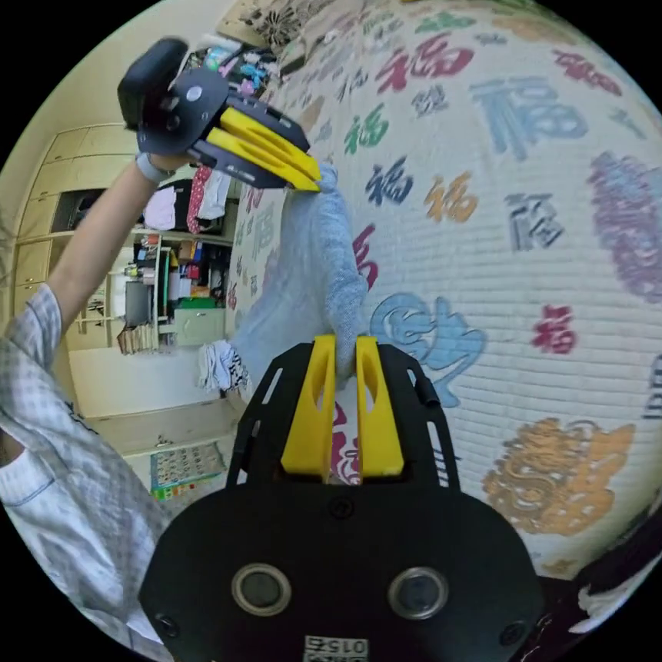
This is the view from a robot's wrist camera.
The distance between the lens and the surface at (453,174) is 0.245 meters.
The surface at (397,310) lies at roughly 0.339 meters from the camera.
Comparing the surface at (370,172) with the surface at (529,247), the object at greater depth is the surface at (370,172).
